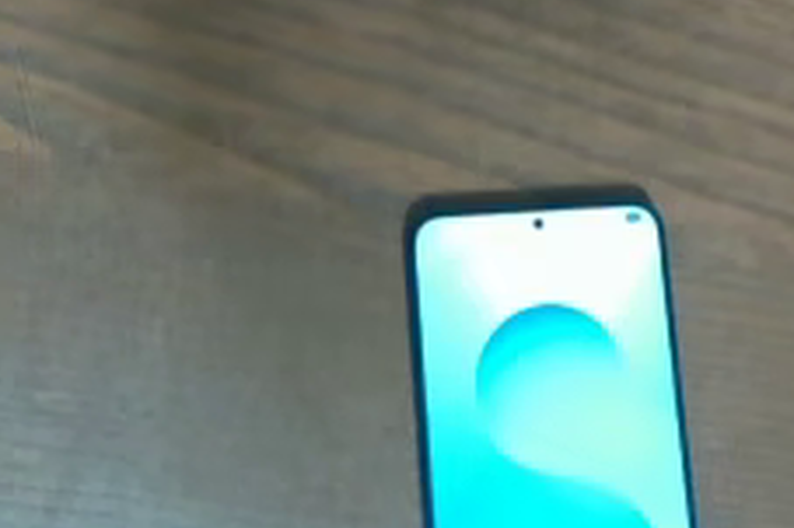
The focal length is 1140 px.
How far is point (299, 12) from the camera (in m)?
0.33
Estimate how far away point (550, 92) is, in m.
0.34
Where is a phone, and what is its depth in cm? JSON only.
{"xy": [550, 417], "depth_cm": 31.2}
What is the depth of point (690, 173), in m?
0.35
